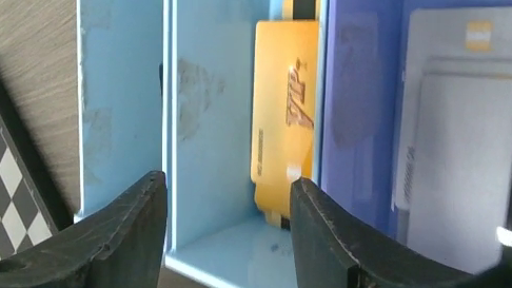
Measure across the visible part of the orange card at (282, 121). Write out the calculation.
True size ~ 10.6 cm
Edges: (279, 224), (286, 19)
Size in the image = sqrt((286 - 279)**2 + (224 - 19)**2) = 205 px
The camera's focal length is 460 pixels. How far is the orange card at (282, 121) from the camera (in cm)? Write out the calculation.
Distance from the camera = focal length * true size / size in the image = 460 * 10.6 / 205 = 23.8 cm
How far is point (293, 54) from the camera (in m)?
0.223
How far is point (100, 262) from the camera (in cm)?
7.7
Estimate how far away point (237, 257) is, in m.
0.209
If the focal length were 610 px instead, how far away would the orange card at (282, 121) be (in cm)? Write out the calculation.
Distance from the camera = focal length * true size / size in the image = 610 * 10.6 / 205 = 31.5 cm
